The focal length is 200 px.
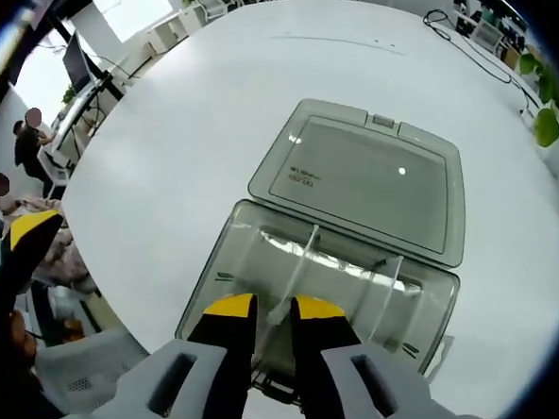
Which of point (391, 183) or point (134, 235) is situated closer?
point (391, 183)

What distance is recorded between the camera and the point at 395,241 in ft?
0.369

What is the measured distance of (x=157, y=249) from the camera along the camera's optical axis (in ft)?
0.610

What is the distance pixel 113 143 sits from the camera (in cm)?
30.3

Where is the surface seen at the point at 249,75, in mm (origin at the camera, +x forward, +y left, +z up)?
(264, 46, 215)

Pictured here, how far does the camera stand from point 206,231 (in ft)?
0.590

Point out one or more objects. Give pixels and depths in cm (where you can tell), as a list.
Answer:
- thin clear divider (298,259)
- box (219,276): 13.3 cm

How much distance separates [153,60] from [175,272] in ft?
15.789

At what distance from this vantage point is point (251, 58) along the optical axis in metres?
0.290

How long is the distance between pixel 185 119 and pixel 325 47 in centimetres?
27.3

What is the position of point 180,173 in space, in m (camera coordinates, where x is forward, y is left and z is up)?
(0.215, 0.118, 0.043)

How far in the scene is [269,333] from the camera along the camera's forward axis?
13.6 centimetres

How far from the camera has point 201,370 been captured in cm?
4.4

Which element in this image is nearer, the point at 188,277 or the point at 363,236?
the point at 363,236

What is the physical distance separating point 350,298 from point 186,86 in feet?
1.373

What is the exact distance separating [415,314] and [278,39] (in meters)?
0.499

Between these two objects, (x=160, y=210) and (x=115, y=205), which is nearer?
(x=160, y=210)

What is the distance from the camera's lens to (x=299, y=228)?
141mm
